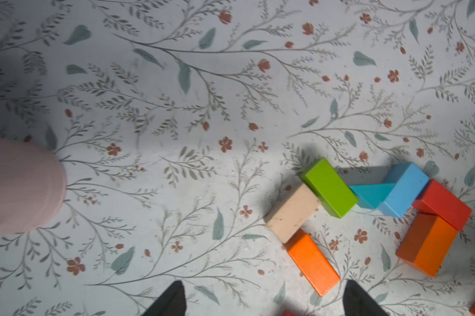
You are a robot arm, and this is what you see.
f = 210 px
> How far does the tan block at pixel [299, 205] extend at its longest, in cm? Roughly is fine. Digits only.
6
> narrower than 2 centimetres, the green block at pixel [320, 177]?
nope
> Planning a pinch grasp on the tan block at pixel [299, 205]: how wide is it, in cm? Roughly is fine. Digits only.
3
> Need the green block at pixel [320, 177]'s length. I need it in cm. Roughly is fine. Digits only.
6
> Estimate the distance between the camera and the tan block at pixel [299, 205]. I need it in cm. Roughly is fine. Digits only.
22
